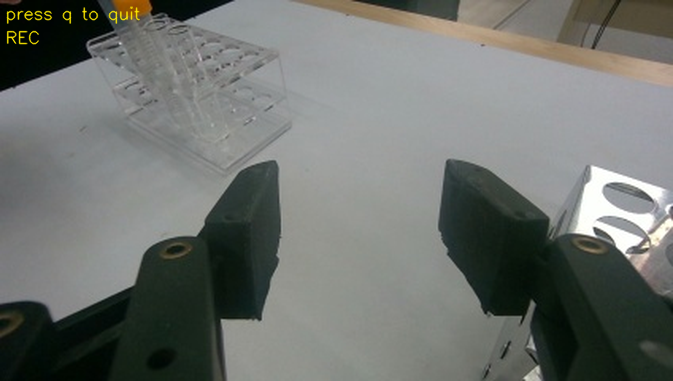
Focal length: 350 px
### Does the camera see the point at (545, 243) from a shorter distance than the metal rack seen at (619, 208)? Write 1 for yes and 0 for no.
1

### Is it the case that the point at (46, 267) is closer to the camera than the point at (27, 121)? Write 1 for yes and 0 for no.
1

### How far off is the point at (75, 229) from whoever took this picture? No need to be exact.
about 25 cm

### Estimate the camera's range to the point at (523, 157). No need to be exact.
about 27 cm

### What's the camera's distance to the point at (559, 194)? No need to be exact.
about 24 cm

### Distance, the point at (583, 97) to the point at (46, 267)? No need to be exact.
about 46 cm

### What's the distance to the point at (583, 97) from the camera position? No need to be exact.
about 32 cm

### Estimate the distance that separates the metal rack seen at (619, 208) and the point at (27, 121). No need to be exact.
about 48 cm

